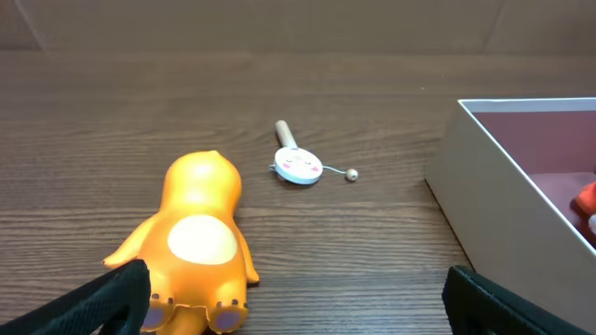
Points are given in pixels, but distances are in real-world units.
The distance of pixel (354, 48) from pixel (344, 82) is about 12.9 centimetres.
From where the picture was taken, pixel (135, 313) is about 8.7 centimetres away.
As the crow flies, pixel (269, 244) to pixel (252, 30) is 41.4 centimetres.
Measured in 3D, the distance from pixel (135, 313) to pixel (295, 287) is 15.0 centimetres.
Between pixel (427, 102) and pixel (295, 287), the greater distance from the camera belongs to pixel (427, 102).
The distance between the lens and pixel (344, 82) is 46.4 centimetres.
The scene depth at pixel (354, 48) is 55.4 centimetres.
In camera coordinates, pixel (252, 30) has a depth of 52.6 centimetres.
